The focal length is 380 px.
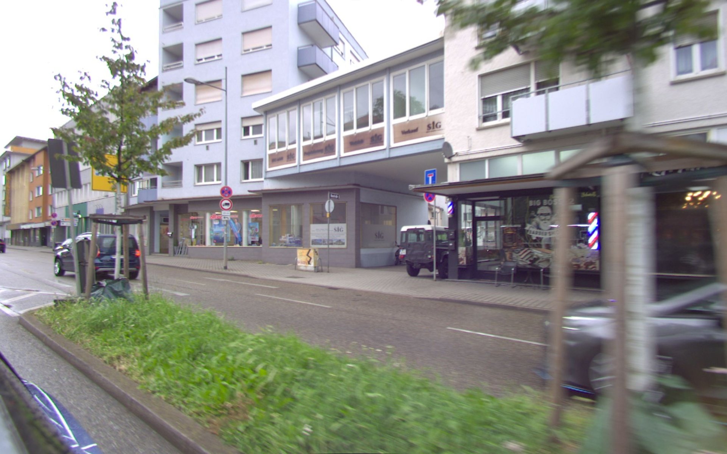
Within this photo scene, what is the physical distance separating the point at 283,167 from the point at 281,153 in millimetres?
869

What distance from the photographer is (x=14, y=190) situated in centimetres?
6302

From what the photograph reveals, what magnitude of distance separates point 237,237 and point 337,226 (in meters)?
8.35

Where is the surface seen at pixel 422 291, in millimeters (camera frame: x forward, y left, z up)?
(11564, -1989, -1966)

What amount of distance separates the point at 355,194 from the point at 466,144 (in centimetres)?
751

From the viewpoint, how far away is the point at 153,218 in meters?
30.5

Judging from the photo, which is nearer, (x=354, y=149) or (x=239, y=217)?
(x=354, y=149)

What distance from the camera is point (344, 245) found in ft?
65.0

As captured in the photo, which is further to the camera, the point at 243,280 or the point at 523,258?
the point at 243,280

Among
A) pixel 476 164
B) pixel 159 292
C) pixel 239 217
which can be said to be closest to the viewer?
pixel 159 292

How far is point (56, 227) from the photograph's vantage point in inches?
1646

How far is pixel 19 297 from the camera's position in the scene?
378 inches

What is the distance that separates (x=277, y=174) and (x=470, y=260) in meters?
12.1

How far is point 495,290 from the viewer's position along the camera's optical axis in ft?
37.6

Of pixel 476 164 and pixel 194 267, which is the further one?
pixel 194 267

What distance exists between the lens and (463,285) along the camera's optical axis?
12.7m

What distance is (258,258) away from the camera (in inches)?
939

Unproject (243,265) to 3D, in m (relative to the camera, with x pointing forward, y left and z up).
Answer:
(22.03, 6.68, -2.23)

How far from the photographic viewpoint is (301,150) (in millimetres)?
19968

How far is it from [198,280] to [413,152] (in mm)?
9932

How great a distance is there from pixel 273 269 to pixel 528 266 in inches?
482

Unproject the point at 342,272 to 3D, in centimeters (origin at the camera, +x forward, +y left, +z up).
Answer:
(1820, 74, -219)

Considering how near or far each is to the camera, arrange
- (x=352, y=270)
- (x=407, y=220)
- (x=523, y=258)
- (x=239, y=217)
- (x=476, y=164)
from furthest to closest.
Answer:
(x=239, y=217), (x=407, y=220), (x=352, y=270), (x=476, y=164), (x=523, y=258)
